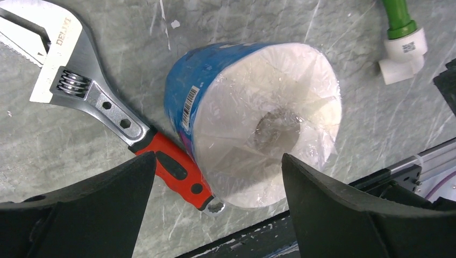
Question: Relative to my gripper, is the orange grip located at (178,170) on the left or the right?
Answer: left

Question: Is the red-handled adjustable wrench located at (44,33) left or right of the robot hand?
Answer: left

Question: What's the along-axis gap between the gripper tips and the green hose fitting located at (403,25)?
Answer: 18.0 centimeters

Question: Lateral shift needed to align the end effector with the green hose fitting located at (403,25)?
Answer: 20.5 centimeters to the right

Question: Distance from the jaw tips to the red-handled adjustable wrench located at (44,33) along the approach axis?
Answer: 6.4 centimeters

